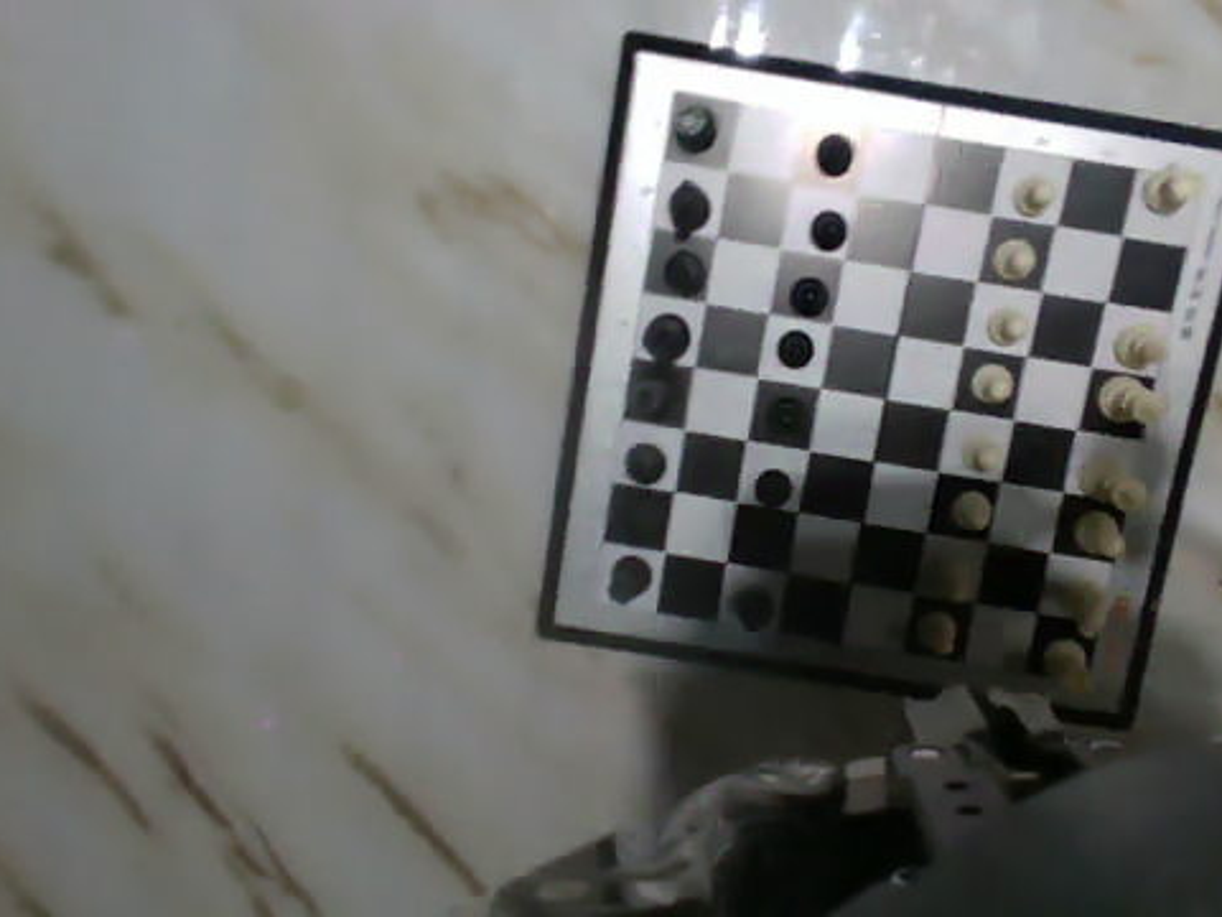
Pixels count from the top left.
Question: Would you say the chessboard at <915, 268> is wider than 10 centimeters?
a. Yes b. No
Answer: a

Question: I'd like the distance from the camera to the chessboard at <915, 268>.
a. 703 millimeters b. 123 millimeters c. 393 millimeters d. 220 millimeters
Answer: c

